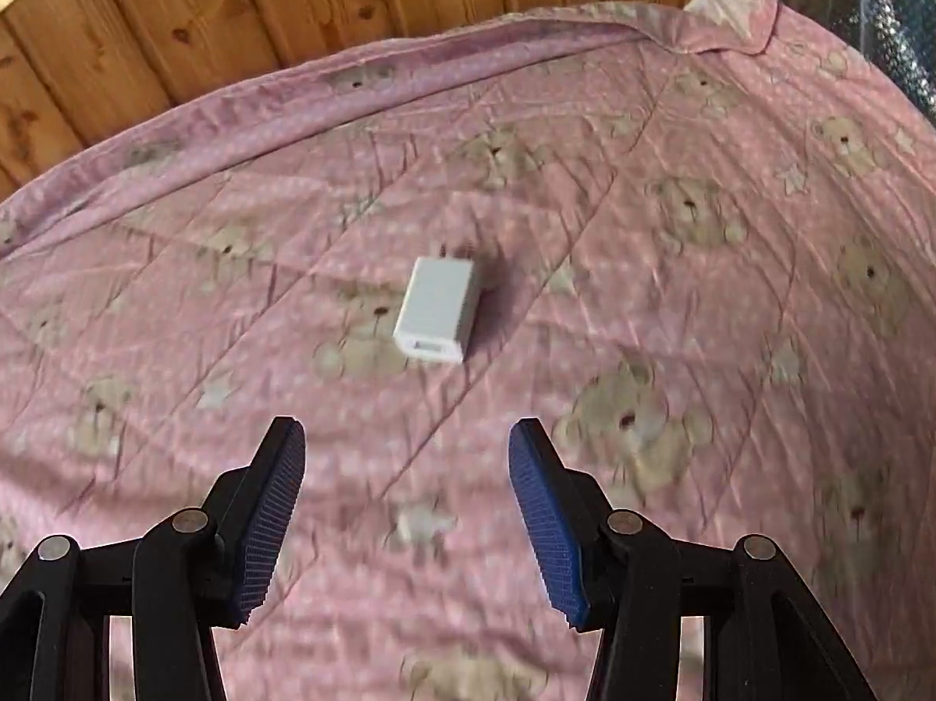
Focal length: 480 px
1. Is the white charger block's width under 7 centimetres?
Yes
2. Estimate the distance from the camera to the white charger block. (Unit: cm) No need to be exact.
21 centimetres
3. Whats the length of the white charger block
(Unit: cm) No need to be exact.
5 centimetres
